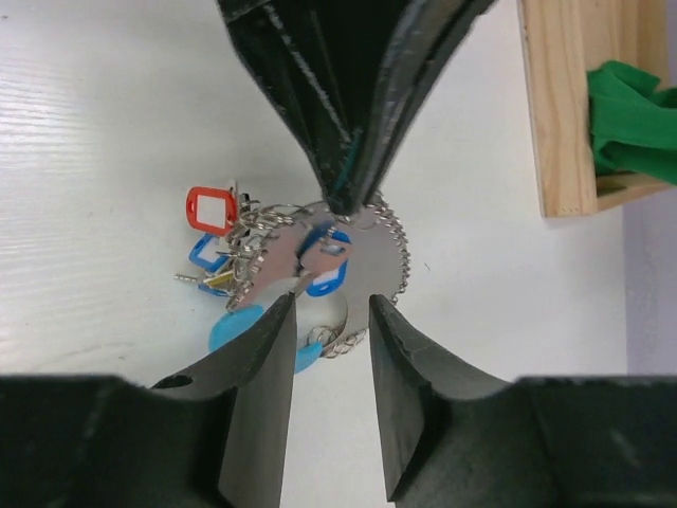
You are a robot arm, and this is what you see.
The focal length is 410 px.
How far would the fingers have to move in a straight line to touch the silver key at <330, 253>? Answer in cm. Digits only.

5.3

